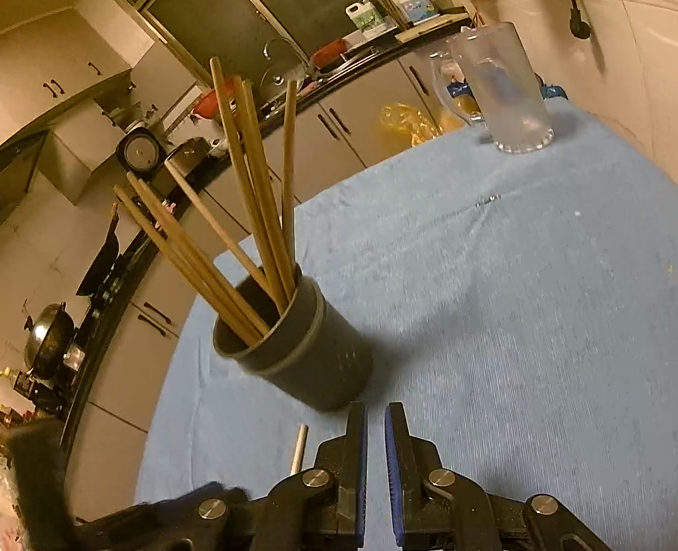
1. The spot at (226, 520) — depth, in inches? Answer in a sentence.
The depth of the spot at (226, 520) is 2.2in.
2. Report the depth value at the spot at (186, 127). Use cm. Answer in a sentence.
The camera sees the spot at (186, 127) at a depth of 183.5cm.
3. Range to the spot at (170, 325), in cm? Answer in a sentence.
The spot at (170, 325) is at a depth of 115.2cm.
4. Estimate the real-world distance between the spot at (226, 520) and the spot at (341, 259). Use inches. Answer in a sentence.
Between the spot at (226, 520) and the spot at (341, 259), the distance is 13.2in.
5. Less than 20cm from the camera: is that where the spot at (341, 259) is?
No
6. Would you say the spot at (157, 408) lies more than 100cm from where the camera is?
No
